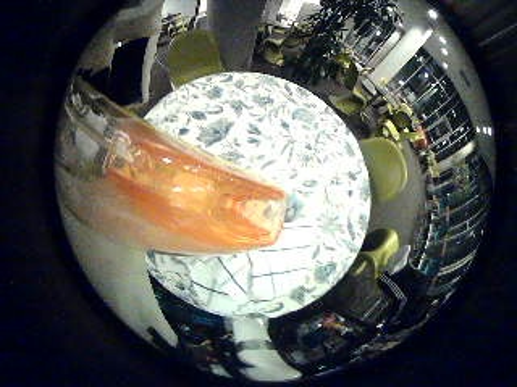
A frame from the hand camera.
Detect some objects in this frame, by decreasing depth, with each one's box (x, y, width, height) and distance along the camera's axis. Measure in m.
- yellow-green chair: [328, 92, 39, 24], 2.036 m
- yellow-green chair: [338, 60, 21, 30], 1.577 m

